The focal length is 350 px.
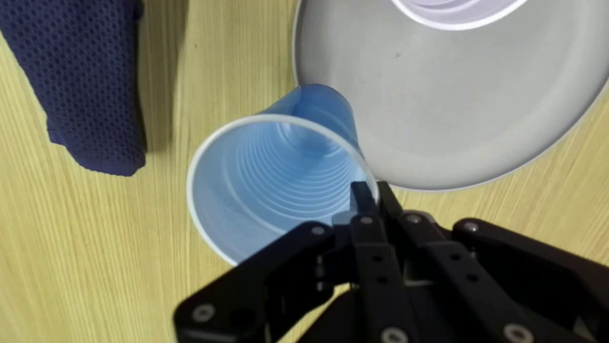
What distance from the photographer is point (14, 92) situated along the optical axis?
332 millimetres

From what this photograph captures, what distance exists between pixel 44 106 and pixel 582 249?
54.1 centimetres

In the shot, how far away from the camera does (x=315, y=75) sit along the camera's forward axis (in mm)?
306

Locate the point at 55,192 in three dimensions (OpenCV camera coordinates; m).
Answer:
(-0.279, 0.028, 0.384)

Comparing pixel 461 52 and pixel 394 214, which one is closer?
pixel 394 214

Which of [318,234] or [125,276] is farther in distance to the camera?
[125,276]

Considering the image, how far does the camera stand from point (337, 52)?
300 millimetres

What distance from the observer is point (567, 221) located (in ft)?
1.232

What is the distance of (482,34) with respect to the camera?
28.8 centimetres

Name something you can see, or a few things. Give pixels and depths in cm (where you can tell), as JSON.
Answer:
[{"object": "blue cup", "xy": [280, 176]}, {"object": "plate", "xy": [452, 109], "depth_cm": 31.9}, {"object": "dotted navy cloth", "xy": [91, 86], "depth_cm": 26.5}]

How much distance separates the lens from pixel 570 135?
33.1cm

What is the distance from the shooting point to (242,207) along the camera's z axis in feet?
0.641

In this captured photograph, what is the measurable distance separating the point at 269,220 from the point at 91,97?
182mm

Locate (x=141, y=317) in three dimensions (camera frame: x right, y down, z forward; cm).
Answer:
(-22.8, 20.5, 47.5)

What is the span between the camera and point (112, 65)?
26.4 cm

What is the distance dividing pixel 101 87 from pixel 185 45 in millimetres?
78

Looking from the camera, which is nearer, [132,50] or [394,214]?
[394,214]

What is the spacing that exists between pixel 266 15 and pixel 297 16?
0.031 metres
